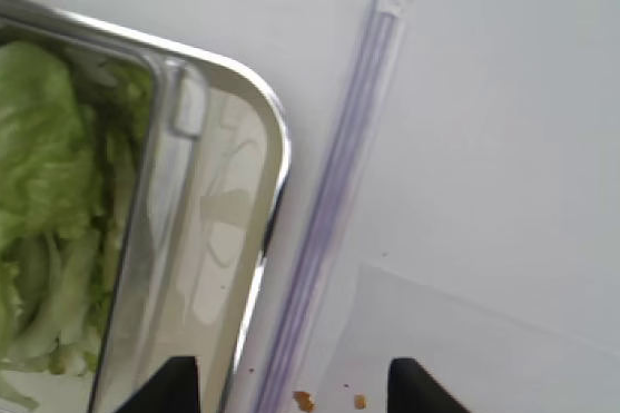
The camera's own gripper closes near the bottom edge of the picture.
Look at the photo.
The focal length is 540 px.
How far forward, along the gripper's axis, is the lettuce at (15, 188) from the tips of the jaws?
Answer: About 7.0 cm along the axis.
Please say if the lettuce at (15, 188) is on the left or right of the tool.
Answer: left
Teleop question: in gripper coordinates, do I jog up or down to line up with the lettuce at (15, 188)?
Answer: Move up.
